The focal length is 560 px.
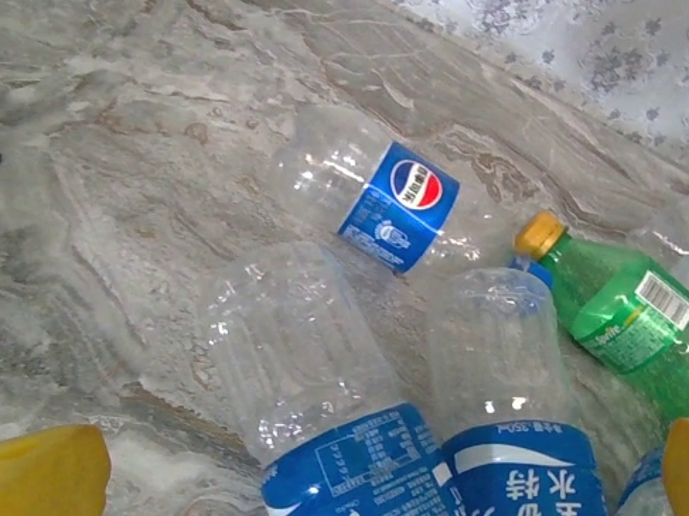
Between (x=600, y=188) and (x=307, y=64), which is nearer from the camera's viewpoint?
(x=307, y=64)

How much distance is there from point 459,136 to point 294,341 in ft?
0.82

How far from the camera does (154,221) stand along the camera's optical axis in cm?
27.3

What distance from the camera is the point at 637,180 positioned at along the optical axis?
45.4 centimetres

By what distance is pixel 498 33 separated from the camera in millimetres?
486

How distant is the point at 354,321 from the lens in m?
0.22

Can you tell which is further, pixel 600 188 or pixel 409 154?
pixel 600 188

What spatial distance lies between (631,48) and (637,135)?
3.61 inches

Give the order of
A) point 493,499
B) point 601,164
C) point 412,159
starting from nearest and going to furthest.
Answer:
point 493,499
point 412,159
point 601,164

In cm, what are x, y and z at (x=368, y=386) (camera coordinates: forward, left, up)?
(19.7, -0.9, -4.5)

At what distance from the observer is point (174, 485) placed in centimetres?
21.4

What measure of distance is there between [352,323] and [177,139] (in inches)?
6.21

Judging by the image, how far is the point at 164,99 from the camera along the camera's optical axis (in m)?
0.32

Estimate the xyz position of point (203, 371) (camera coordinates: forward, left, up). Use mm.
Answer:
(242, 60, -48)

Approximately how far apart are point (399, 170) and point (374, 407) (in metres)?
0.12

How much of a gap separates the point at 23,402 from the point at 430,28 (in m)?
0.41

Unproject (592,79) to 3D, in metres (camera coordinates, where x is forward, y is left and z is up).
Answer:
(0.494, -0.228, 0.164)

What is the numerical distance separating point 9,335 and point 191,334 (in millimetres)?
69

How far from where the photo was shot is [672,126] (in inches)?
19.89

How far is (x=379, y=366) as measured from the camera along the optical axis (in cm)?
20.7

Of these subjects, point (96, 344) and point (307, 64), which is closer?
point (96, 344)

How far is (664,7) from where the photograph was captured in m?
0.43

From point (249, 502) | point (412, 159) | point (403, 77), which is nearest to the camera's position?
point (249, 502)
